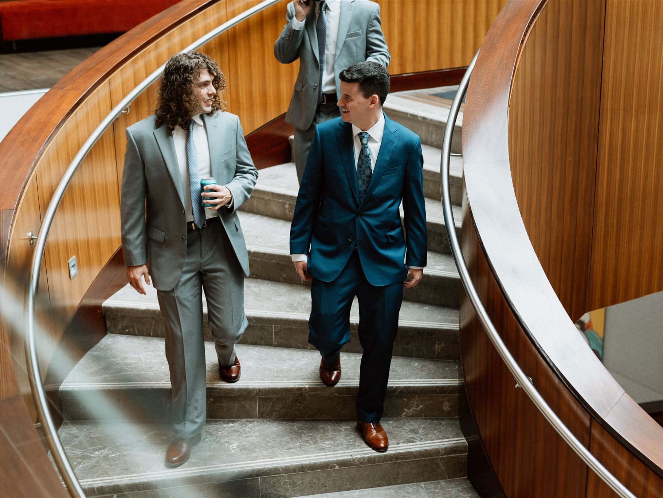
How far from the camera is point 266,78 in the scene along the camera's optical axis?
186 inches

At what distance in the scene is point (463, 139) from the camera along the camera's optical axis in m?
2.78

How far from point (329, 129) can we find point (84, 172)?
1107 mm

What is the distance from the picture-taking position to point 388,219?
2.94 metres

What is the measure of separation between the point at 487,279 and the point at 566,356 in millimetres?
528

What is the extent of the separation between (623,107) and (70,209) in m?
2.66

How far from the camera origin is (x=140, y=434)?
3.15 metres

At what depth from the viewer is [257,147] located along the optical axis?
4772 millimetres

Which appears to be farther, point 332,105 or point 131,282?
point 332,105

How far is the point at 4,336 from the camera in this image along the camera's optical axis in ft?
7.17

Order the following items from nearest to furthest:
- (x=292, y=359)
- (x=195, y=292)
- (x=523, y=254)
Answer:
(x=523, y=254)
(x=195, y=292)
(x=292, y=359)

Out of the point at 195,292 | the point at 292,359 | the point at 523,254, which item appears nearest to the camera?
the point at 523,254

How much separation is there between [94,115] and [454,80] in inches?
119

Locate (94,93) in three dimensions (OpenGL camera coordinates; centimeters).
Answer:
(-107, 70, -344)

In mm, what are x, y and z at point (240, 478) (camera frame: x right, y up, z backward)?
(-359, -909, -3003)

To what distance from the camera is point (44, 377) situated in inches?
105

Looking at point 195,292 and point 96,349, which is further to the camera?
point 96,349

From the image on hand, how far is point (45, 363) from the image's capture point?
107 inches

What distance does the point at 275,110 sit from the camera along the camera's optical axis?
482 cm

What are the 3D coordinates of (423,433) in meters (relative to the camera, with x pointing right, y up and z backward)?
(0.40, -0.80, -3.27)

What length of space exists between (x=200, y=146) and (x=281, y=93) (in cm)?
199

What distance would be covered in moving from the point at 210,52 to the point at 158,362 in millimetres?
1825

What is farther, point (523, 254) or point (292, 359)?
point (292, 359)
